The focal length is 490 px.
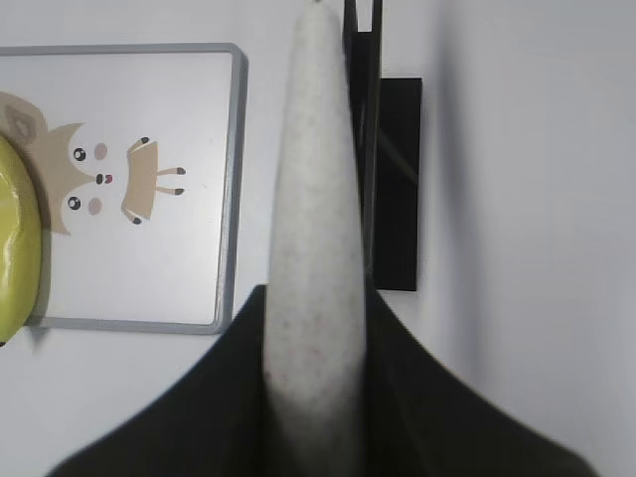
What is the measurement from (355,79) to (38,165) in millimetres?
277

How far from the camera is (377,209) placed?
1.138ft

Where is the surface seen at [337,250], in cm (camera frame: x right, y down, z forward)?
(0.3, 0.6, 8.8)

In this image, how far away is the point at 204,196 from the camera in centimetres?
36.4

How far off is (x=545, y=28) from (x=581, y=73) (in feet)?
0.135

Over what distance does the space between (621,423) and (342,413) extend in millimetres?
321

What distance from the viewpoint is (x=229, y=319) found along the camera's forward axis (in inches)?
14.05

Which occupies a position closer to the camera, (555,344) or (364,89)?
(364,89)

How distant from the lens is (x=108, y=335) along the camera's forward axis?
36.6cm

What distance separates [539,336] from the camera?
1.084 feet

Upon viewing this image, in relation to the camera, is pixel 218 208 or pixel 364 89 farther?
pixel 218 208

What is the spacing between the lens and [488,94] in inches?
13.84

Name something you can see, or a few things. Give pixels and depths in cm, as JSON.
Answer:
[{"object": "black knife stand", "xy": [393, 179], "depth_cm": 32.4}]

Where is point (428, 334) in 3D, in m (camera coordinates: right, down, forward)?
(0.076, 0.079, 0.339)

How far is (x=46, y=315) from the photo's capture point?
1.213ft

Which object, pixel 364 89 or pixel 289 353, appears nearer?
pixel 289 353

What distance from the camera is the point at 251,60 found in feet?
1.231

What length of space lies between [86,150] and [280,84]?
0.158m
